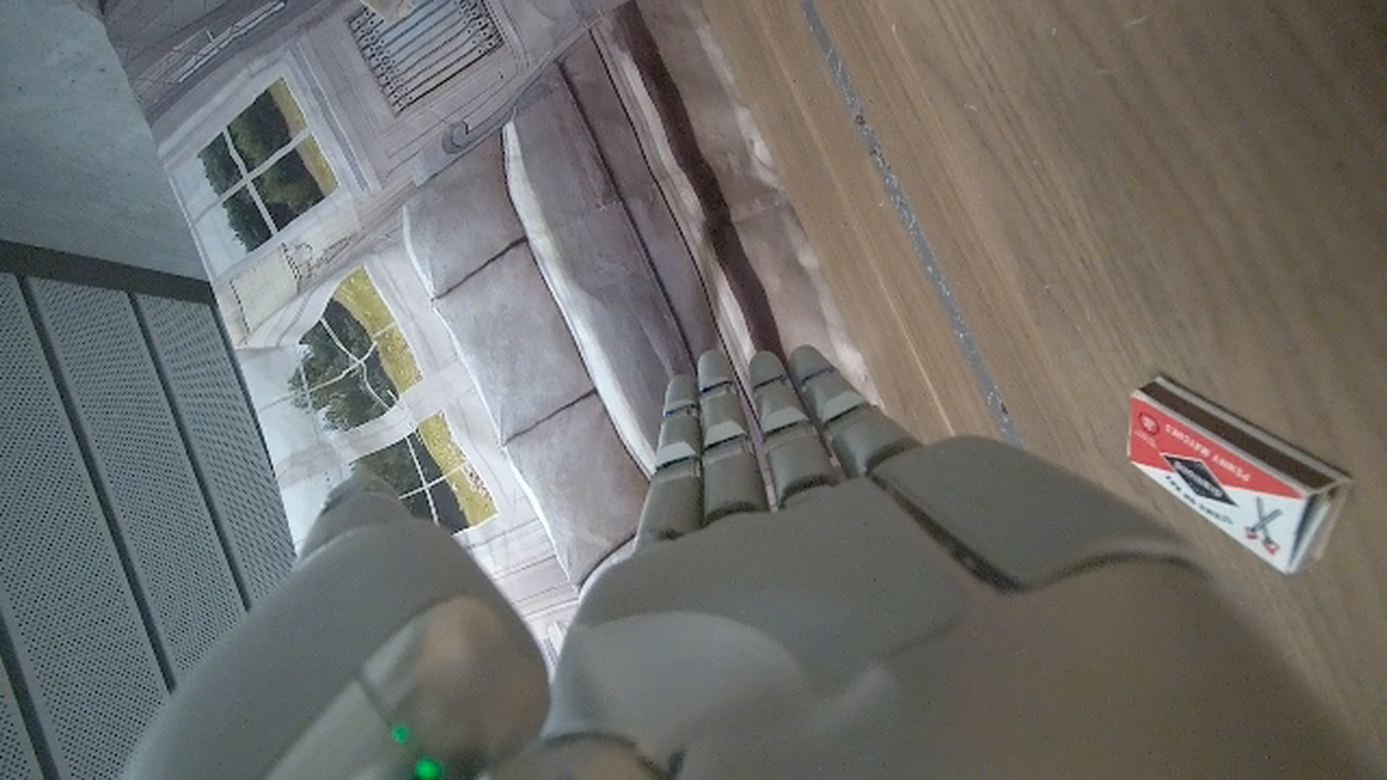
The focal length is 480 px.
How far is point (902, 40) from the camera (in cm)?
24.5
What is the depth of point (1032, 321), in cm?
24.0
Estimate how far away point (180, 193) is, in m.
0.742
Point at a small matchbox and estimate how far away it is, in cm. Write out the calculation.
Pixel: (1227, 471)
Edge pixels: (1204, 516), (1253, 425)
Span in pixels = sqrt((1253 - 1204)^2 + (516 - 425)^2) = 103 px
True span: about 3.4 cm
Depth = focal length * true span / span in pixels = 480 * 3.4 / 103 = 15.8 cm
